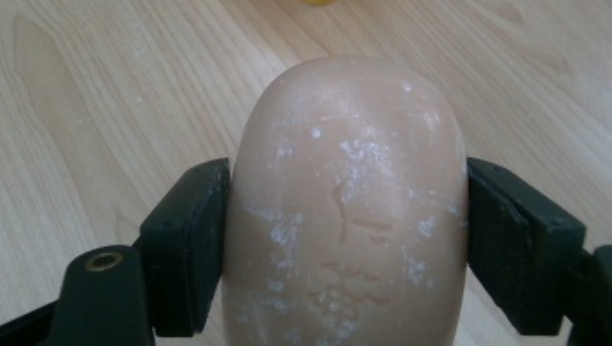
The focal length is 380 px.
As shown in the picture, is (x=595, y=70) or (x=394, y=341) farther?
(x=595, y=70)

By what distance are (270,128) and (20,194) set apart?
0.522 ft

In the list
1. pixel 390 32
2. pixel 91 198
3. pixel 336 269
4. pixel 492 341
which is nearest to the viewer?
pixel 336 269

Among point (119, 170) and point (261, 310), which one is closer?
point (261, 310)

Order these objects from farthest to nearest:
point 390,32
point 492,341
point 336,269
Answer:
point 390,32 → point 492,341 → point 336,269

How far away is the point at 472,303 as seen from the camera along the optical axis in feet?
0.52

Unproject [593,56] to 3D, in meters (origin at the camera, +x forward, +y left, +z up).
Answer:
(0.190, -0.148, 0.060)

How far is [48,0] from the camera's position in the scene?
20.5 cm

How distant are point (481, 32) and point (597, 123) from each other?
72 mm

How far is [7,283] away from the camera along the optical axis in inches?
6.48

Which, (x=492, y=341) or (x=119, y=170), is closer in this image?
(x=492, y=341)

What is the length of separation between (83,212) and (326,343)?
148mm

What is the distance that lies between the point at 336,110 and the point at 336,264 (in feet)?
0.10

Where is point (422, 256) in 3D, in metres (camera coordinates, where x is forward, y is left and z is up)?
(0.069, -0.021, -0.015)

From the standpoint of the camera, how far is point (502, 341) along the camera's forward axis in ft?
0.50

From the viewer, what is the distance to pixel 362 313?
67mm

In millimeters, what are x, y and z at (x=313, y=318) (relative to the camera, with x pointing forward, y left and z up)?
(68, -1, -26)

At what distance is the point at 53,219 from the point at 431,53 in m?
0.20

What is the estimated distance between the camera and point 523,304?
68mm

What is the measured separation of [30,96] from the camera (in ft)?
0.62

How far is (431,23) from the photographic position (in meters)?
0.20

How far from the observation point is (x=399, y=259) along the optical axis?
6.8 centimetres

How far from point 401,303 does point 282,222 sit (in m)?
0.03
